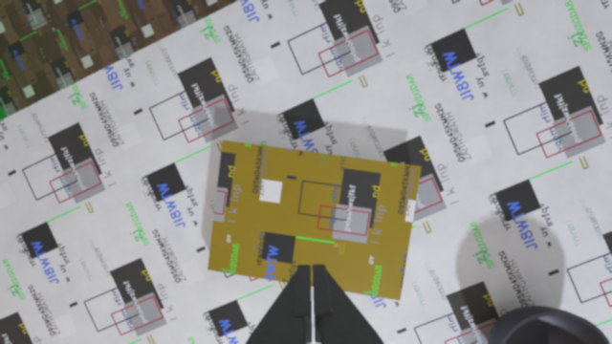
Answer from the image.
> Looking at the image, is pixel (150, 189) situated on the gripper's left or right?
left
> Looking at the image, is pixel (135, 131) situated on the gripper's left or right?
left
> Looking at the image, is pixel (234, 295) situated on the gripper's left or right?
left
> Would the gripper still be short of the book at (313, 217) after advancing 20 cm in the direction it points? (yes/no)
no
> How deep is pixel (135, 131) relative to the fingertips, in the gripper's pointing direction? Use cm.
roughly 14.3 cm
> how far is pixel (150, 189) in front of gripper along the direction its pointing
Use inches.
roughly 5.5 in
